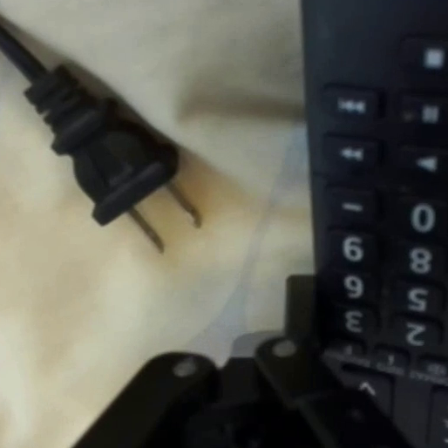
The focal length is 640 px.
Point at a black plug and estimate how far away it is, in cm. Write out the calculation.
Location: (124, 161)
Endpoints: (77, 179), (149, 135)
Apparent size = sqrt((149 - 77)^2 + (179 - 135)^2) = 84 px
True size: about 2.0 cm
Distance from the camera = focal length * true size / apparent size = 640 * 2.0 / 84 = 15.2 cm
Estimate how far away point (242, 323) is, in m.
0.180
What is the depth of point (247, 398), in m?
0.117
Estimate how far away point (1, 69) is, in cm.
15.0
